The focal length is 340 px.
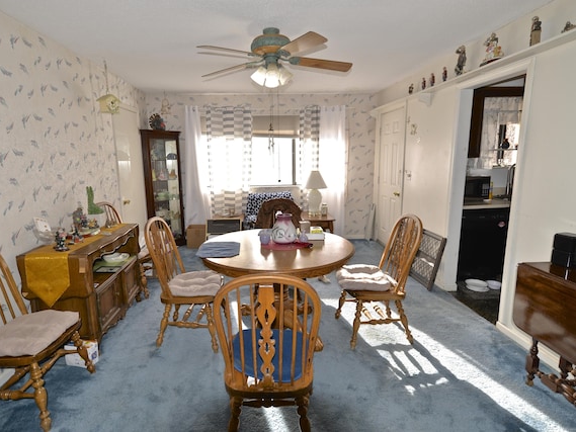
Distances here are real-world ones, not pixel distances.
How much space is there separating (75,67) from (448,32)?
11.0ft

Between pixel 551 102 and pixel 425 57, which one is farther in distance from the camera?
pixel 425 57

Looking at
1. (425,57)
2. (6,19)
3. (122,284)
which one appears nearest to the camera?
(6,19)

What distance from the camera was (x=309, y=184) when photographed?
16.0 feet

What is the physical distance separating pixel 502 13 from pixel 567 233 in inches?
64.4

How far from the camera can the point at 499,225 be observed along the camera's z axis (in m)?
3.88

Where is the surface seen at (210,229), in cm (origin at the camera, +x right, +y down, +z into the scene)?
(-114, 19, 484)

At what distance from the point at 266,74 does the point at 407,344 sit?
224cm

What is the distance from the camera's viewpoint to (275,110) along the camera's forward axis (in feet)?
17.6

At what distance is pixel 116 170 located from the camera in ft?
12.9

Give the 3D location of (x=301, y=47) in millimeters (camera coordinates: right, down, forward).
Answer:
(80, -1063, 2114)

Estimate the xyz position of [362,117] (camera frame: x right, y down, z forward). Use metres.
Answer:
(1.21, -1.60, 5.53)

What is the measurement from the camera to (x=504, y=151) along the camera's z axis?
418 centimetres

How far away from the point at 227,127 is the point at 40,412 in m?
4.31

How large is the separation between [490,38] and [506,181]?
2275mm

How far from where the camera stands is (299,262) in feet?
6.94

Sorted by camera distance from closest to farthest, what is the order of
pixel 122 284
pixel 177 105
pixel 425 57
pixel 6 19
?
pixel 6 19, pixel 122 284, pixel 425 57, pixel 177 105

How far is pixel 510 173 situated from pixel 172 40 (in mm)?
4250

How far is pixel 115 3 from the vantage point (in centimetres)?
213

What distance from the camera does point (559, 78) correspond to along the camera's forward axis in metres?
2.25

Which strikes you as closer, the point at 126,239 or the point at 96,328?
the point at 96,328

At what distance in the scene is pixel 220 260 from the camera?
2.13 meters

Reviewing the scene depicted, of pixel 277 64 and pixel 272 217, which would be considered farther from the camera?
pixel 272 217
